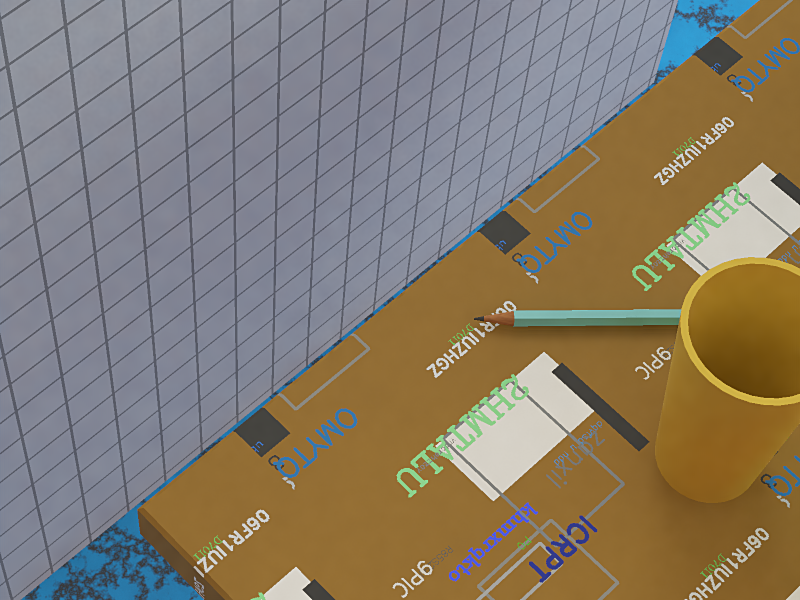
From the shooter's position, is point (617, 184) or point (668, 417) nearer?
point (668, 417)

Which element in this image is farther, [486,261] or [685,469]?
[486,261]

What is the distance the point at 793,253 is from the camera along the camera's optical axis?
3.083 feet

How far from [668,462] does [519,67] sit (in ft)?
2.847

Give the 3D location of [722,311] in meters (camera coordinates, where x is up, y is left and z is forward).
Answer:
(-0.005, -0.131, 0.827)

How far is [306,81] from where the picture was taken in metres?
1.410

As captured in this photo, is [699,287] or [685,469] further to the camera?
[685,469]

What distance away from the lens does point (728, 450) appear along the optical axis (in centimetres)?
81.7

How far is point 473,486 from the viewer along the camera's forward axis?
2.857ft

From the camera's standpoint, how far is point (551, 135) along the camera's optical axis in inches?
73.41

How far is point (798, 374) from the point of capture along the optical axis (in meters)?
0.831

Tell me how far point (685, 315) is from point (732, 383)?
0.095 metres

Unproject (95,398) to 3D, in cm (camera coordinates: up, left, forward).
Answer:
(-7.3, 22.7, 151.2)

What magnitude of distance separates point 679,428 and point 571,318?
0.097m

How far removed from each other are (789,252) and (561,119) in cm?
92.7

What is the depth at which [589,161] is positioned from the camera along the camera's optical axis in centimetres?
95.8

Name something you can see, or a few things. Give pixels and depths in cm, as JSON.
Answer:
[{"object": "cup", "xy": [745, 355], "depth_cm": 85.3}]

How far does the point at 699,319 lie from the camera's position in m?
0.821
